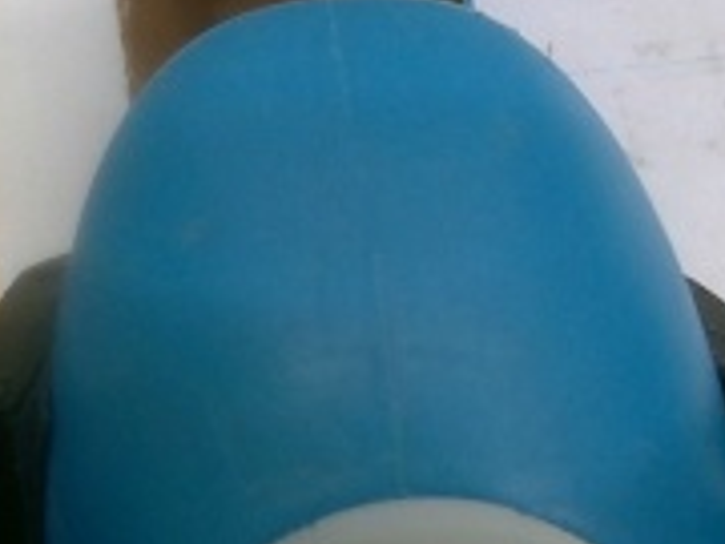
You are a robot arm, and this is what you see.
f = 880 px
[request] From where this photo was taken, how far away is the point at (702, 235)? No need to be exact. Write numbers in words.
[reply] sixteen inches
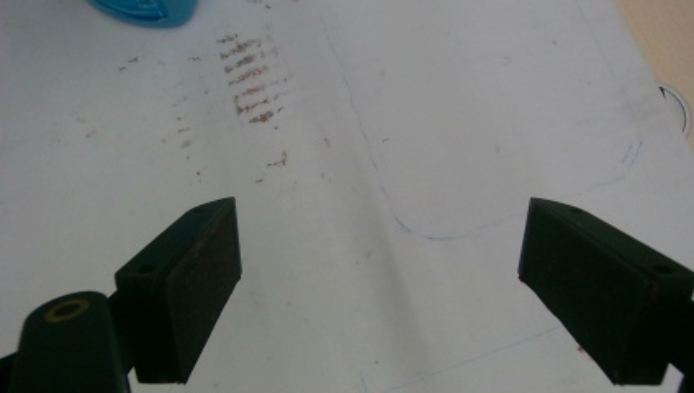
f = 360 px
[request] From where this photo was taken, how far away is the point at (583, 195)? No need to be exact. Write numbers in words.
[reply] nine inches
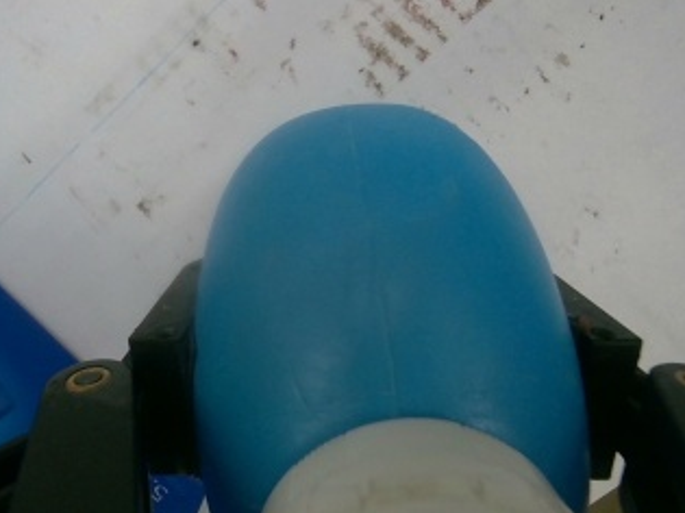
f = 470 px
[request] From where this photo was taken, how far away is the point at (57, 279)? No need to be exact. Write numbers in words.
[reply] nine inches
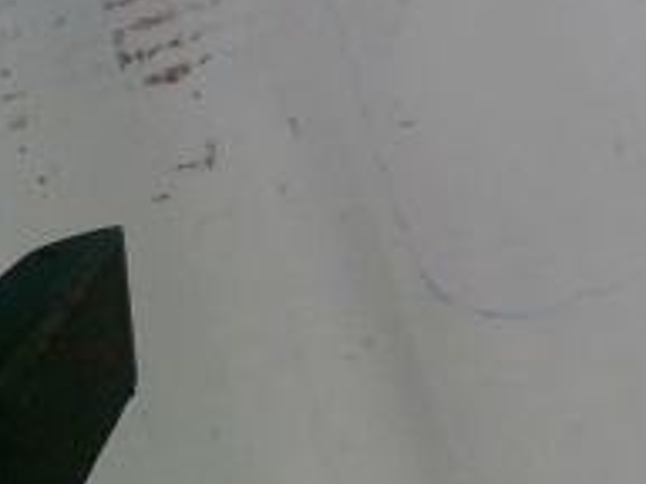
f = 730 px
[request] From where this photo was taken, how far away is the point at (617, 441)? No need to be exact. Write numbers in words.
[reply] nine inches
